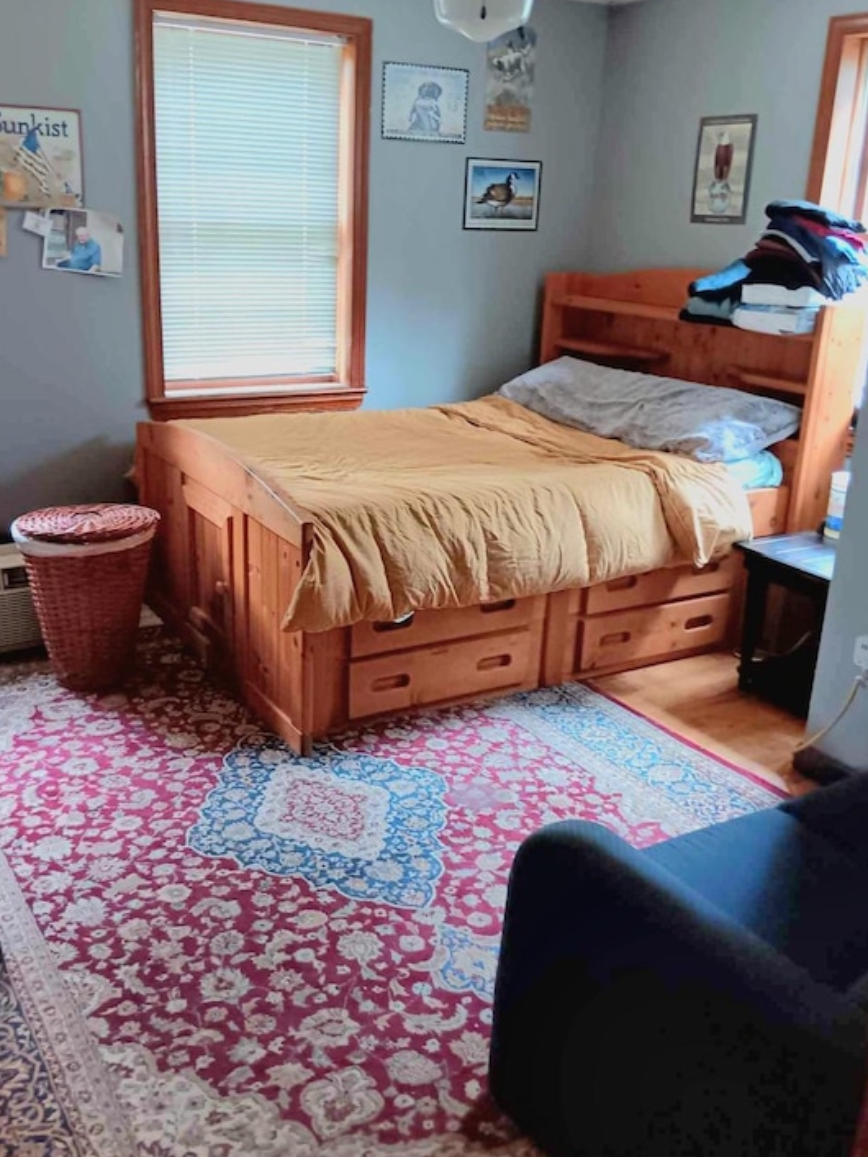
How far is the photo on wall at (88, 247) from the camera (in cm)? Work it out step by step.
Opposite edges: (42, 243), (124, 243)
Real size ≈ 29.3 cm
Size in the image = 124 - 42 = 82 px
Focal length ≈ 1090 px
Depth = focal length × real size / size in the image = 1090 × 29.3 / 82 = 389.5 cm
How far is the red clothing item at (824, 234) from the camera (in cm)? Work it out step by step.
Opposite edges: (792, 219), (865, 243)
Real size ≈ 25.7 cm
Size in the image = √((865 - 792)² + (243 - 219)²) = 77 px
Depth = focal length × real size / size in the image = 1090 × 25.7 / 77 = 363.8 cm
